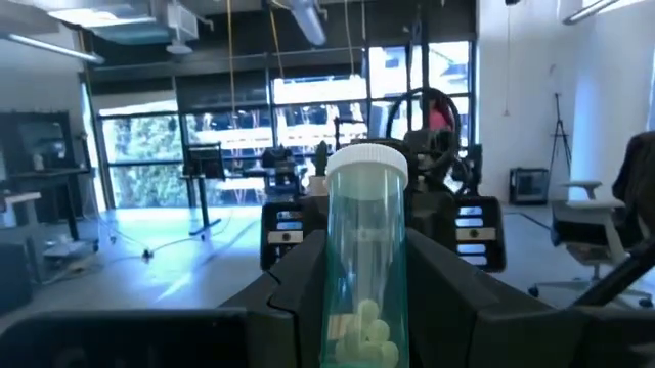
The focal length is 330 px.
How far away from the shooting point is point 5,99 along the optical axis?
135.63 inches

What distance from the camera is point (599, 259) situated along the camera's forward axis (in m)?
1.900

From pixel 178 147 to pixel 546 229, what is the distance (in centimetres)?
472.3

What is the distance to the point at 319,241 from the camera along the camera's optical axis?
9.5 cm

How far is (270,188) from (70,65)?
9.945ft

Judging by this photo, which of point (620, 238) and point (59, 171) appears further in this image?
point (59, 171)

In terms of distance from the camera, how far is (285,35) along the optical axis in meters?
4.297

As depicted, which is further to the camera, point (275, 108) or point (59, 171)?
point (275, 108)

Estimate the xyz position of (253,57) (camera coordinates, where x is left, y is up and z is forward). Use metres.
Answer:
(1.023, 1.710, 4.360)

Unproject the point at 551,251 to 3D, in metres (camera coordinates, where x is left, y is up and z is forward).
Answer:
(-2.046, -0.603, 3.052)

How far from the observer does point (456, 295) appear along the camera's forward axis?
0.211ft

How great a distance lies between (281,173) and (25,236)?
2472mm

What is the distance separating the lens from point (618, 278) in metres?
0.482

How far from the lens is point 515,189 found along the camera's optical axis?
461.4 cm

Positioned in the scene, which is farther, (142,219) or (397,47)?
(142,219)

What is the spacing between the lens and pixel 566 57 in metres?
4.262

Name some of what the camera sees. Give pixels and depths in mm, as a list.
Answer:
- teal bottle (364, 267): 92 mm

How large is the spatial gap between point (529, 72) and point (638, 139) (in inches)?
108.39
